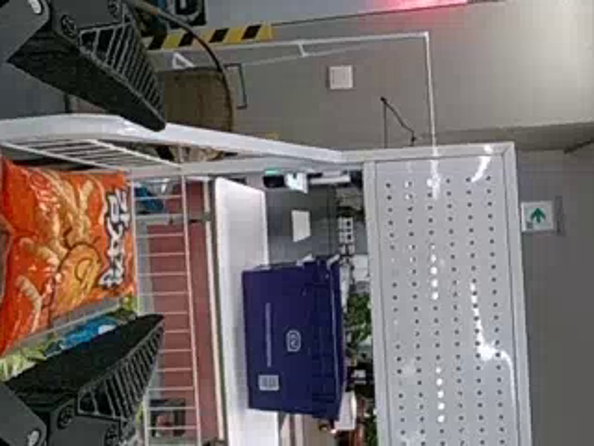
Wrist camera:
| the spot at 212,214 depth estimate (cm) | 128 |
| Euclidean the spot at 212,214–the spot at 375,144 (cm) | 118 |
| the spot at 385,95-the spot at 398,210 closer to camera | spot at 398,210 |
